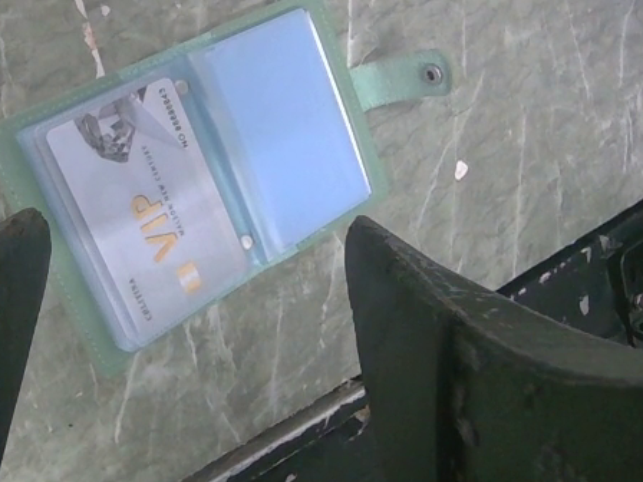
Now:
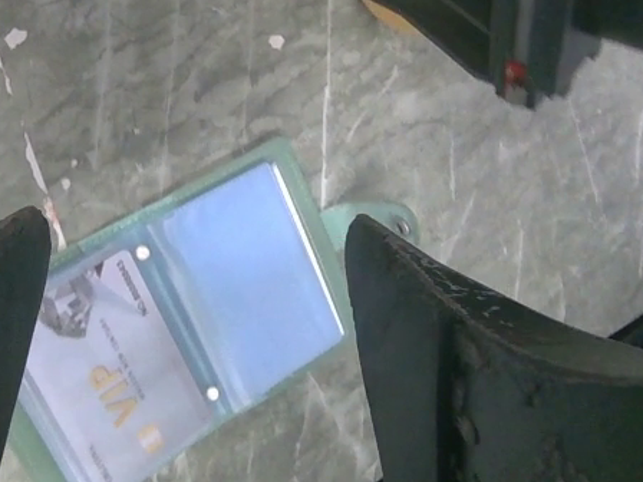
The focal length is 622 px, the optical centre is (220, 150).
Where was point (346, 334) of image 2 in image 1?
[372, 195]
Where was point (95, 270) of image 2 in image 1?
[138, 94]
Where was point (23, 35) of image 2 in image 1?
out of view
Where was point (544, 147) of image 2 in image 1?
[543, 36]
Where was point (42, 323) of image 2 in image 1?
[85, 142]
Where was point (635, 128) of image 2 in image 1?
[619, 30]
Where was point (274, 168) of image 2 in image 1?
[308, 16]
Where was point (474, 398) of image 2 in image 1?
on the gripper
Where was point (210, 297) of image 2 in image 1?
[247, 138]
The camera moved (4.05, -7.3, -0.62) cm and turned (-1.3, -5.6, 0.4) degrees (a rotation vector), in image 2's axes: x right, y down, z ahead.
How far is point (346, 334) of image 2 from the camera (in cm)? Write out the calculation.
Match in image 1: (372, 195)
Lens distortion: small
Without the rotation = (372, 195) rotated by (1.3, 5.6, -0.4) degrees = (438, 181)
Shift in y = 181 - 334 = -153 px
Pixels from centre = 181 - 150 = 31 px
Depth = (focal length * move down - pixels from centre * move ahead) / shift = (622 * (-7.3) - 31 * (-0.62)) / (-153) = (-4540.6 - (-19.22)) / (-153) = -4521.38 / (-153) = 29.6 cm
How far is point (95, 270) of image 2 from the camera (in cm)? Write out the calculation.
Match in image 1: (138, 94)
Lens distortion: small
Without the rotation = (138, 94) rotated by (1.3, 5.6, -0.4) degrees = (199, 81)
Shift in y = 81 - 270 = -189 px
Pixels from centre = 81 - 150 = -69 px
Depth = (focal length * move down - pixels from centre * move ahead) / shift = (622 * (-7.3) - (-69) * (-0.62)) / (-189) = (-4540.6 - 42.78) / (-189) = -4583.38 / (-189) = 24.3 cm
